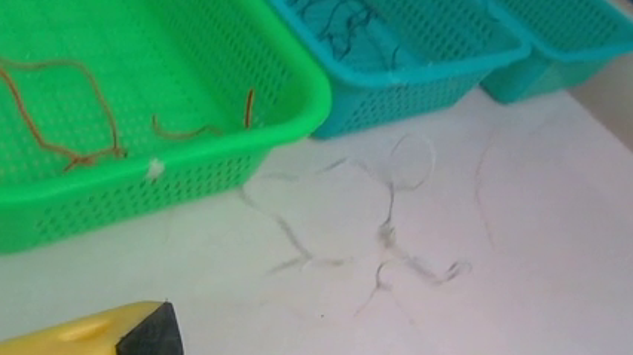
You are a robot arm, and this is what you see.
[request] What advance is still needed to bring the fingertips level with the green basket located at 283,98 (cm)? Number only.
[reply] 32.9
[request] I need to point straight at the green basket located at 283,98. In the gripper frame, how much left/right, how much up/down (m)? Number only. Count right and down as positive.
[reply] -0.093, 0.108
